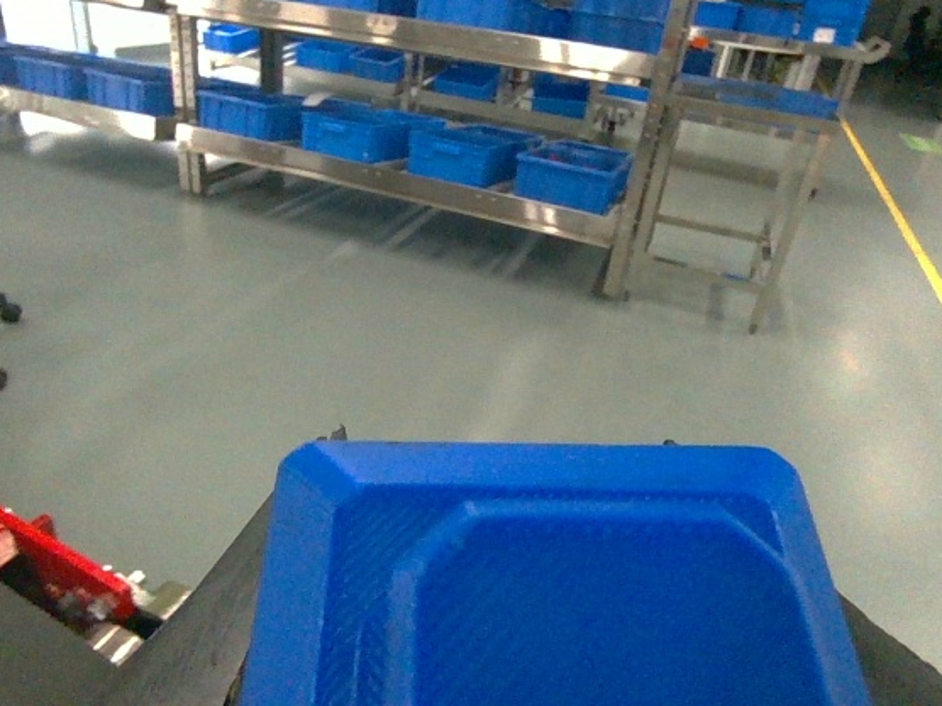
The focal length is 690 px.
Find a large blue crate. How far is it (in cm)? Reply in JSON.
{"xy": [483, 574], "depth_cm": 6.0}
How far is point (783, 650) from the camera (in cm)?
5.9
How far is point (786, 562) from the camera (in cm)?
6.2
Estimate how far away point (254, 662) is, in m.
0.062
